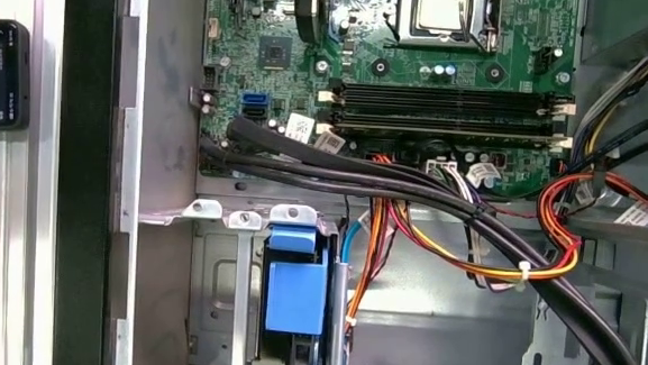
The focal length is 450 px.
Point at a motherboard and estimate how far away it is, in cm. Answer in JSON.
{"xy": [421, 52], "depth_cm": 29.2}
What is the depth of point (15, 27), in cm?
31.6
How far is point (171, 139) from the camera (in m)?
0.263
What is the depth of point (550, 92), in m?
0.274
